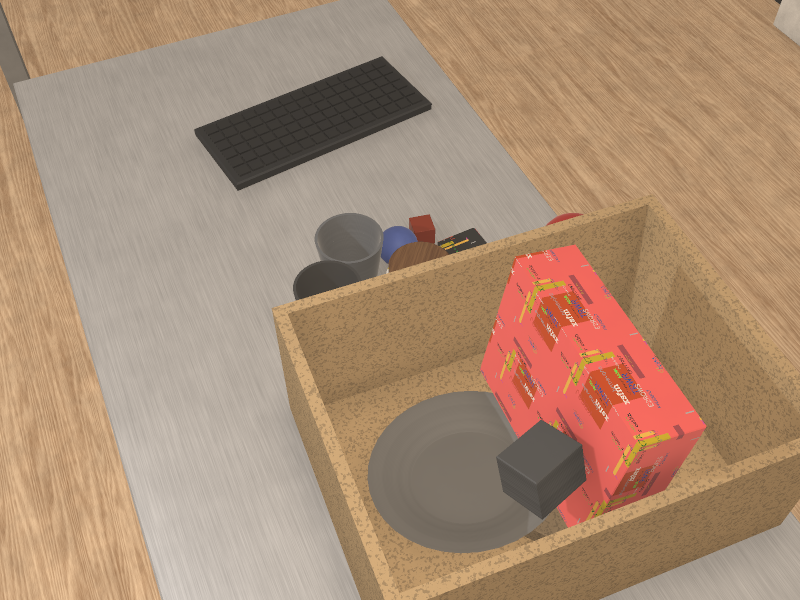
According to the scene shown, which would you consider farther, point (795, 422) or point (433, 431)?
point (433, 431)

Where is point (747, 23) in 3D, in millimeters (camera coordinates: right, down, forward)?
(1066, -849, 2739)

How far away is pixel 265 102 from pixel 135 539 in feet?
2.986

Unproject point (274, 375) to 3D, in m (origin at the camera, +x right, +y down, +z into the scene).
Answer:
(-0.136, 0.082, 0.970)

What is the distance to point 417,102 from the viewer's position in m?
1.240

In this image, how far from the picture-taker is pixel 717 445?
0.903 meters

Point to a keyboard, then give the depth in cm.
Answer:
[310, 122], 121.0 cm

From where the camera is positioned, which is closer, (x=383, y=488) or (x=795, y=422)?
(x=795, y=422)

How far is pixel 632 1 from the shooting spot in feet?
9.242

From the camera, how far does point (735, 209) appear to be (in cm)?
223.5

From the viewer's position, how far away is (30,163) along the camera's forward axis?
2353 millimetres

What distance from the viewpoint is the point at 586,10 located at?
278.7 centimetres

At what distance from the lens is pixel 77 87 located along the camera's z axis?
1288 millimetres

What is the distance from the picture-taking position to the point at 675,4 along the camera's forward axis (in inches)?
110.45

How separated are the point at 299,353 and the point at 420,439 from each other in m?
0.187

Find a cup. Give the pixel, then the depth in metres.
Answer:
(351, 242), 1.028 metres

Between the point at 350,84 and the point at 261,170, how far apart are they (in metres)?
0.205

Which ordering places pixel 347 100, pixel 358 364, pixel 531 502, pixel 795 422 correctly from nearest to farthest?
pixel 531 502, pixel 795 422, pixel 358 364, pixel 347 100

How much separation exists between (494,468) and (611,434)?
7.65 inches
